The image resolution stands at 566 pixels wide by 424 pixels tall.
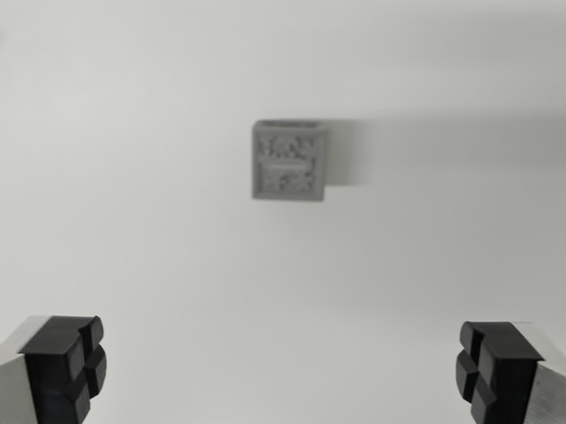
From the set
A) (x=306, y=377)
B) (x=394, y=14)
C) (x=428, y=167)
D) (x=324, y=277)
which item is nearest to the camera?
(x=394, y=14)

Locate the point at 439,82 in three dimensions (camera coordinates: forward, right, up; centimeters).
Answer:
(35.8, 11.8, 10.4)

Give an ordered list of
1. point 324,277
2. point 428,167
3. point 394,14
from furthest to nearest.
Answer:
point 324,277, point 428,167, point 394,14

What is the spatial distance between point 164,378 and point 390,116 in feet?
1.06

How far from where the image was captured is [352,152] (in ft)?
1.23

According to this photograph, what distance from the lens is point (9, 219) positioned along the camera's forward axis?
394 mm

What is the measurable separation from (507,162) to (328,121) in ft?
0.50

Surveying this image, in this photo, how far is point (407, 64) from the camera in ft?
1.16

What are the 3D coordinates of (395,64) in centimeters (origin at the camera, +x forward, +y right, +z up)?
(35.5, 8.3, 11.7)

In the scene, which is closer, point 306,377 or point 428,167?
point 428,167

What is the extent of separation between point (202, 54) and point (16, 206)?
0.688ft

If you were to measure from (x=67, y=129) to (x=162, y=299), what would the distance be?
16.9 cm

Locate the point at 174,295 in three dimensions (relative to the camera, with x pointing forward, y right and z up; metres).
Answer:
(0.414, -0.106, -0.076)

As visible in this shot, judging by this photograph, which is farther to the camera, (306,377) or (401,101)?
(306,377)

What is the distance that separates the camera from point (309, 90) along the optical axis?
36.1cm

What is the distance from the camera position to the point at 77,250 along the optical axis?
1.319 feet

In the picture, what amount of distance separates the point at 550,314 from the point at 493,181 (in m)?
0.14

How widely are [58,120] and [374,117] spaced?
0.26 m

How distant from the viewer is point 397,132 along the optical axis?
1.212ft

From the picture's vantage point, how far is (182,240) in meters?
0.40

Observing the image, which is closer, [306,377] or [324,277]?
[324,277]

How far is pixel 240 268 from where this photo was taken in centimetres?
40.6

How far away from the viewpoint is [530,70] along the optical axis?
35.5cm
